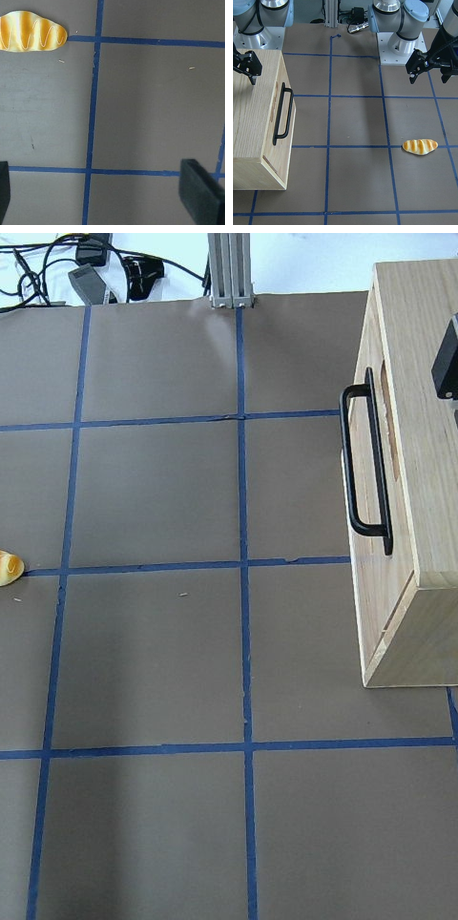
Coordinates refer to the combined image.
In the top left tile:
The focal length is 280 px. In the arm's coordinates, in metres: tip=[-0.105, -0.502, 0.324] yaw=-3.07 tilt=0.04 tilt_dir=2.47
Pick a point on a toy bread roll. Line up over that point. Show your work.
Toy bread roll: at (22, 31)
Going straight down, the gripper lands at: (80, 75)
Gap right in the picture ≈ -0.084 m
Gap up in the picture ≈ 0.072 m
Picture right, in the arm's axes = (cos(yaw), sin(yaw)) = (cos(-3.07), sin(-3.07)) = (-0.997, -0.072)
Picture up, in the arm's axes = (-sin(yaw), cos(yaw)) = (0.072, -0.997)
Move = gap right × picture right + gap up × picture up = -0.084 × (-0.997, -0.072) + 0.072 × (0.072, -0.997) = (0.089, -0.066) m
Target = tip + move = (-0.105, -0.502) + (0.089, -0.066) = (-0.016, -0.568) m
Length of the move = √(0.089² + (-0.066)²) = 0.111 m
Lined up before moving (within 0.02 m)? 0.111 ≥ 0.02, so no
